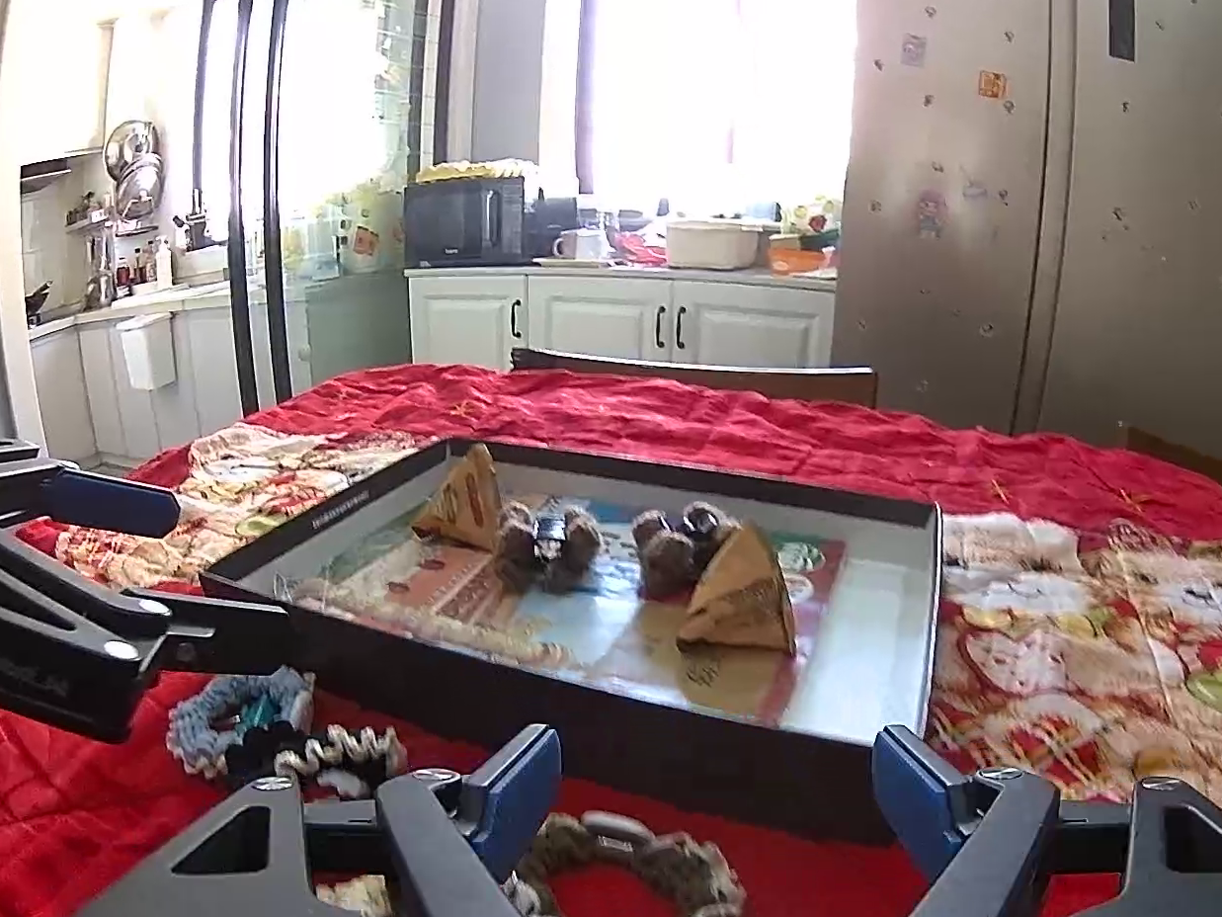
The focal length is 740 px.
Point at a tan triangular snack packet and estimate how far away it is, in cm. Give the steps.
Location: (742, 594)
Edge pixels: (735, 645), (743, 523)
Size in the image = √((743 - 735)² + (645 - 523)²) = 122 px
Physical size ≈ 5.2 cm
Distance from the camera = focal length · physical size / size in the image = 740 · 5.2 / 122 = 31.5 cm
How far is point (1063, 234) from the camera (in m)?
1.220
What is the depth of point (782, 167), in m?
2.052
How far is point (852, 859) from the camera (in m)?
0.220
